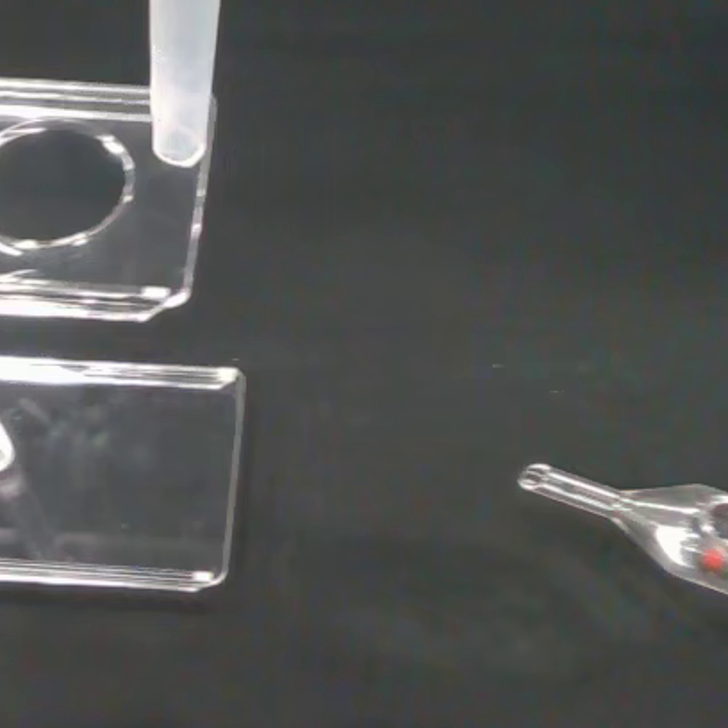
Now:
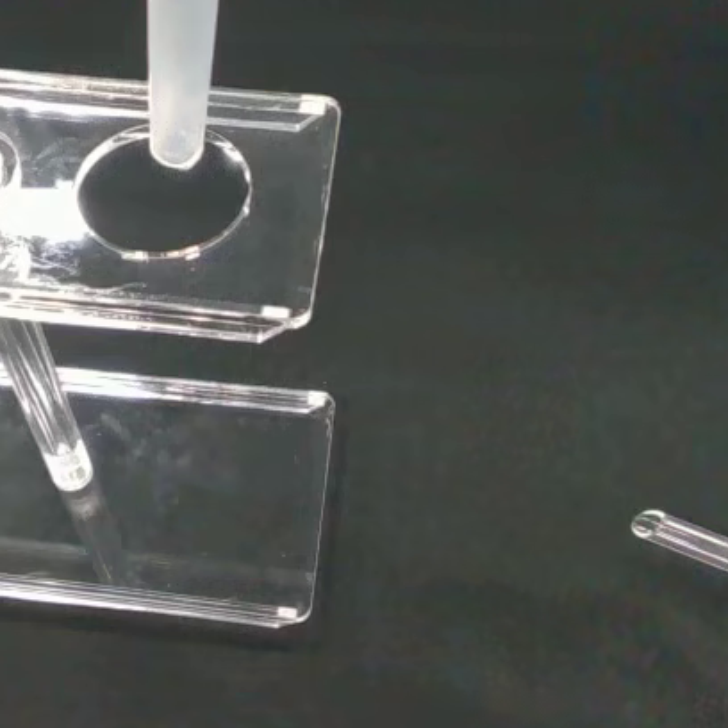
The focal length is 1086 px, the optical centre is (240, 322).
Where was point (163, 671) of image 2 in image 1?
[86, 639]
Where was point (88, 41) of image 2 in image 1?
[0, 37]
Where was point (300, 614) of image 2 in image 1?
[215, 577]
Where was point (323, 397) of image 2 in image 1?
[234, 373]
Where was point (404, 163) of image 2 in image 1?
[308, 146]
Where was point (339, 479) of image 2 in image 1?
[251, 449]
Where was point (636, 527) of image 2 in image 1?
[523, 480]
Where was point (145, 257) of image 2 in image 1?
[34, 246]
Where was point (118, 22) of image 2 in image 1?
[29, 17]
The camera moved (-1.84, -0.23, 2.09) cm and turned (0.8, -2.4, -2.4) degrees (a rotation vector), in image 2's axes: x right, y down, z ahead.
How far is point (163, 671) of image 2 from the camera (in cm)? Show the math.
Same point in image 1: (86, 639)
Lens distortion: small
With the camera's turn undone = (86, 639) rotated by (-0.8, 2.4, 2.4) degrees = (118, 648)
Parallax in x = 118 − 163 = -45 px
Pixels from centre = 118 − 240 = -122 px
Depth = (focal length × move right − pixels from centre × move ahead) ÷ parallax = (1086 × (-1.84) − (-122) × 2.09) ÷ (-45) = (-1998.24 − (-254.98)) ÷ (-45) = -1743.26 ÷ (-45) = 38.7 cm
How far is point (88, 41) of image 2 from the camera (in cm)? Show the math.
Same point in image 1: (0, 37)
Lens distortion: small
With the camera's turn undone = (0, 37) rotated by (-0.8, 2.4, 2.4) degrees = (60, 47)
Parallax in x = 60 − 88 = -28 px
Pixels from centre = 60 − 240 = -180 px
Depth = (focal length × move right − pixels from centre × move ahead) ÷ parallax = (1086 × (-1.84) − (-180) × 2.09) ÷ (-28) = (-1998.24 − (-376.2)) ÷ (-28) = -1622.04 ÷ (-28) = 57.9 cm
